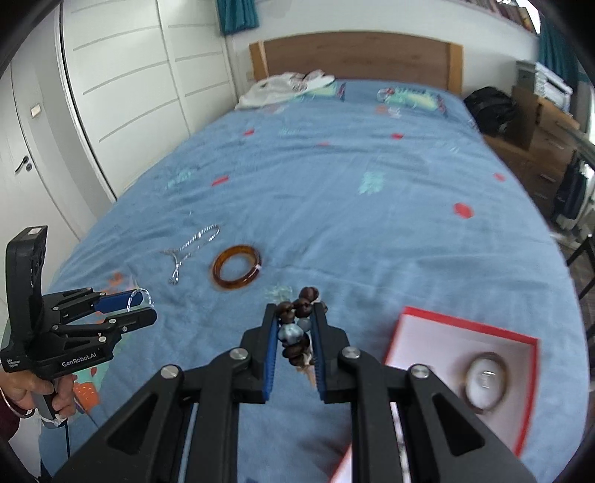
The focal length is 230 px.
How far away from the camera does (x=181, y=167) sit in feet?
2.178

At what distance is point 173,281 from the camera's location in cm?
33.2

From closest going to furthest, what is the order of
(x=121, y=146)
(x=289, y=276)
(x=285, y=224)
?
(x=289, y=276) → (x=285, y=224) → (x=121, y=146)

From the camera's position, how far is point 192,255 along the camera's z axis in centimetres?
36.3

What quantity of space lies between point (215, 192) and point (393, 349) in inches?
18.48

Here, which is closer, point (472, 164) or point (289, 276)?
point (289, 276)

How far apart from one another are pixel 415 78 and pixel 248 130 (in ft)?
3.989

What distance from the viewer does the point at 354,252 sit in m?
0.319

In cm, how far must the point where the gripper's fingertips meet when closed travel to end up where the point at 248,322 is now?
15.9

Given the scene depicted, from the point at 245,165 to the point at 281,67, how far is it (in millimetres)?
1381

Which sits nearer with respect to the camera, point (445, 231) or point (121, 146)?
point (445, 231)

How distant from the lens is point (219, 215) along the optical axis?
42.6 cm

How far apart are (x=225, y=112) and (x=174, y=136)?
59.8 centimetres

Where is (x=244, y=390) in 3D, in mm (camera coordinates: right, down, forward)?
(-16, 46, 64)

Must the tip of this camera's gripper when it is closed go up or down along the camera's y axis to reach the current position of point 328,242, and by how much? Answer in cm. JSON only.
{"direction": "up", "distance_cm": 4.8}

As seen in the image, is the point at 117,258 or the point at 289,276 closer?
the point at 289,276

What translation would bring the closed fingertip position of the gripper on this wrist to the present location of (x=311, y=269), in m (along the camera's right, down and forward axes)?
(0.021, -0.011, 0.178)

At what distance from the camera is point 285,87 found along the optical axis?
1.091 m

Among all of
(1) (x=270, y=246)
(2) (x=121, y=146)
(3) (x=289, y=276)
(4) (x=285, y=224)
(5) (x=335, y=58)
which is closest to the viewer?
(3) (x=289, y=276)

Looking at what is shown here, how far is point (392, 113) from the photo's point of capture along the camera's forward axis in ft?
2.633

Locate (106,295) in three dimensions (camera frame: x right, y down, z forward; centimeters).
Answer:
(-19.5, 4.7, 17.4)

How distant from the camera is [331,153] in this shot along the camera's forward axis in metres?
0.552

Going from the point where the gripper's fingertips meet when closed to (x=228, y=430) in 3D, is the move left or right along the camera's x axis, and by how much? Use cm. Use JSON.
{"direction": "left", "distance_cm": 1.8}

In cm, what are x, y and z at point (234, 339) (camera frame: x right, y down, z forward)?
(-7.3, 10.8, 25.6)

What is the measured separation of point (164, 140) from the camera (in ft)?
3.707

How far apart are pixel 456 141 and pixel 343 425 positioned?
0.874m

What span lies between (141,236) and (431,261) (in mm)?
557
